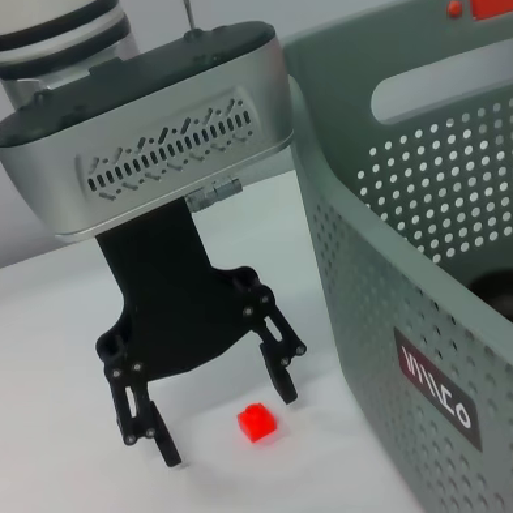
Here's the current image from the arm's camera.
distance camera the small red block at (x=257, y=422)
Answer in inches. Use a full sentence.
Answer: The distance from the camera to the small red block at (x=257, y=422) is 16.6in.
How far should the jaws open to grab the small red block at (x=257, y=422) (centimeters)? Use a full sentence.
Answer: A gripper closing on the small red block at (x=257, y=422) needs an opening of about 1.7cm.
